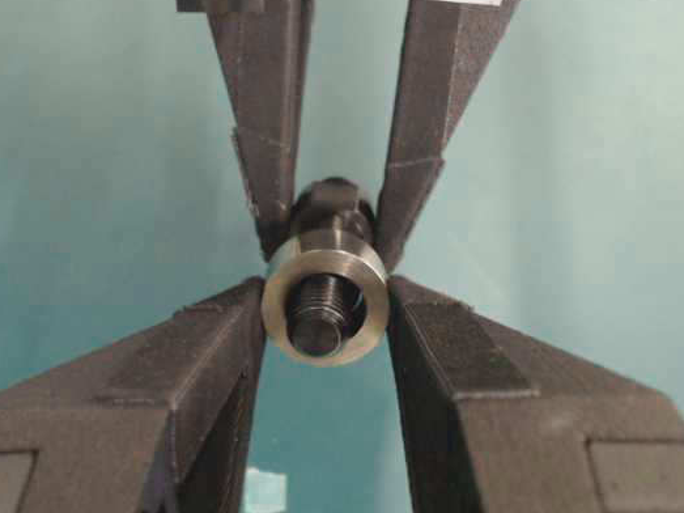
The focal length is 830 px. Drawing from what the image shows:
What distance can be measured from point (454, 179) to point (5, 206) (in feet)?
0.530

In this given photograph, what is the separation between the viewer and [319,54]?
13.51 inches

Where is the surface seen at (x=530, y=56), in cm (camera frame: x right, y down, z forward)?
(8.1, -8.5, 35.6)

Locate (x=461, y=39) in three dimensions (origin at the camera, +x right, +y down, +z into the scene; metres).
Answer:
(0.025, -0.045, 0.173)

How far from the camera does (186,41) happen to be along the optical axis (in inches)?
13.30

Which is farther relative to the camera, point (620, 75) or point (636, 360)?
point (620, 75)

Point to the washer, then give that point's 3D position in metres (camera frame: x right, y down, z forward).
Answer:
[377, 304], at (0.007, 0.009, 0.161)

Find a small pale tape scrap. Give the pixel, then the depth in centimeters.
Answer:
[262,491], 24.5 centimeters

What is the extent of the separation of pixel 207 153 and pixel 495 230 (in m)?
0.110

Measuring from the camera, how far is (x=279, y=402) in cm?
26.0

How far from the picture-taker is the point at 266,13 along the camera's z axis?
175 millimetres

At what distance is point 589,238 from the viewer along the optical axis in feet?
1.013

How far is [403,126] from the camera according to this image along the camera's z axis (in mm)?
180

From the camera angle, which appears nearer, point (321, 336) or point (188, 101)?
point (321, 336)

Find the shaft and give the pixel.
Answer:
(319, 316)

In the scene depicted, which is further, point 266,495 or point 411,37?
point 266,495

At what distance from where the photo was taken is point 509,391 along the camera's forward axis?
0.282 ft

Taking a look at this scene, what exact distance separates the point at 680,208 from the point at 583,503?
278 mm

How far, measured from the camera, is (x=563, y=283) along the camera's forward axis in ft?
0.974
